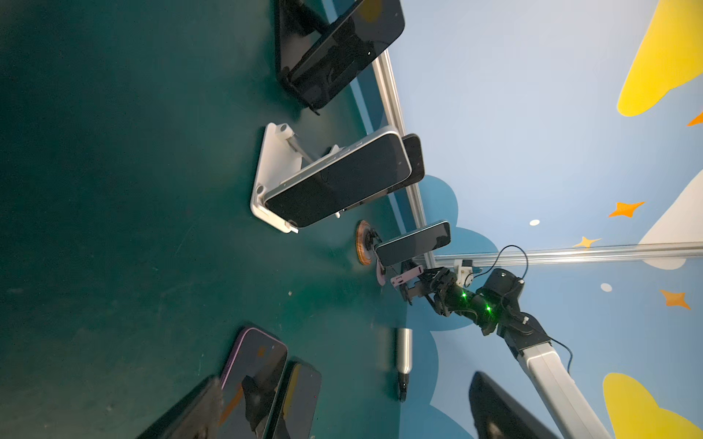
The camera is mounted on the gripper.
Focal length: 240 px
<question>Which one is more distant from the lens: the phone located at [345, 177] or the white stand located at [279, 159]?</question>
<answer>The white stand.</answer>
<question>Actual length of the phone located at [345, 177], please. Answer in meters. Round it.</question>
<answer>About 0.15 metres.</answer>
